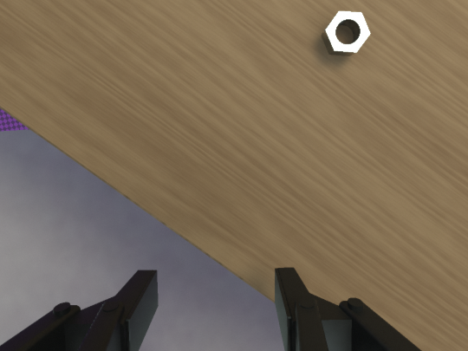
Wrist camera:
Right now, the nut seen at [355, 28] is 12 cm from the gripper tips.
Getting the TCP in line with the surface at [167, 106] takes 2 cm to the left and 7 cm up.
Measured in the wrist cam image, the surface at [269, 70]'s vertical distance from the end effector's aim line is 9 cm up.
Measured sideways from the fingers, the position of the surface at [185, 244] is 9 cm to the left.
